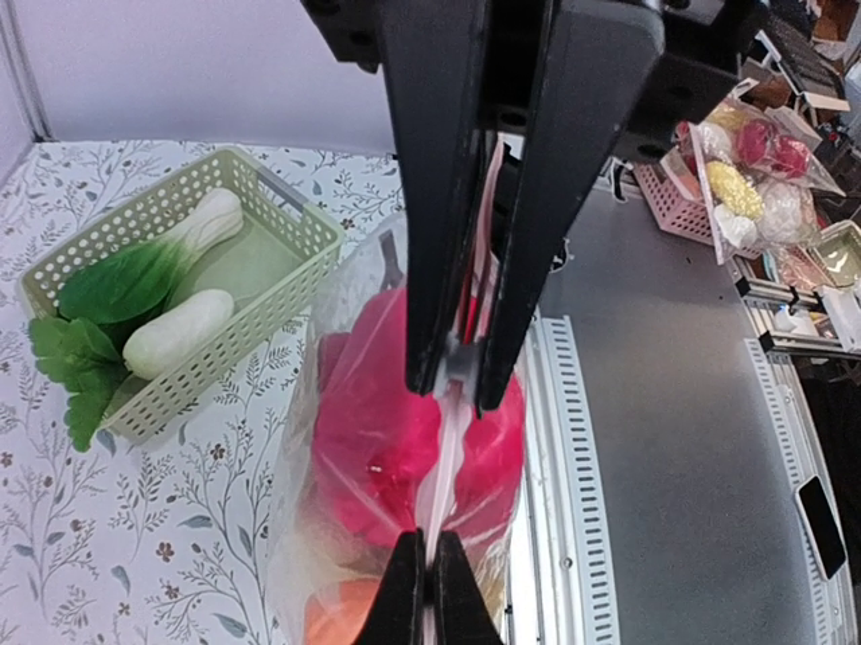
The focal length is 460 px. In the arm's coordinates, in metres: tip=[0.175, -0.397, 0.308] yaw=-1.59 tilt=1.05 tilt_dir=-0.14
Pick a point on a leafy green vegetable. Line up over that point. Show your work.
Leafy green vegetable: at (76, 355)
Going straight down, the gripper lands at: (353, 575)
Error right in the image ≈ -0.244 m
Error up in the image ≈ 0.128 m
Image right, in the arm's axes = (cos(yaw), sin(yaw)) = (cos(-1.59), sin(-1.59)) = (-0.019, -1.000)
Image up, in the arm's axes = (-sin(yaw), cos(yaw)) = (1.000, -0.019)
Move = error right · image right + error up · image up = -0.244 · (-0.019, -1.000) + 0.128 · (1.000, -0.019) = (0.133, 0.242) m
Goal = tip + move = (0.175, -0.397) + (0.133, 0.242) = (0.308, -0.155) m
Length of the move = √(0.133² + 0.242²) = 0.276 m
Lined up before the move (within 0.02 m)? 0.276 ≥ 0.02, so no
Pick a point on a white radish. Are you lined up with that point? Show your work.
White radish: at (168, 339)
Going straight down, the gripper lands at: (353, 575)
Error right in the image ≈ -0.178 m
Error up in the image ≈ 0.173 m
Image right, in the arm's axes = (cos(yaw), sin(yaw)) = (cos(-1.59), sin(-1.59)) = (-0.019, -1.000)
Image up, in the arm's axes = (-sin(yaw), cos(yaw)) = (1.000, -0.019)
Move = error right · image right + error up · image up = -0.178 · (-0.019, -1.000) + 0.173 · (1.000, -0.019) = (0.176, 0.175) m
Goal = tip + move = (0.175, -0.397) + (0.176, 0.175) = (0.351, -0.222) m
Length of the move = √(0.176² + 0.175²) = 0.248 m
Lined up (within 0.02 m)? 0.248 ≥ 0.02, so no
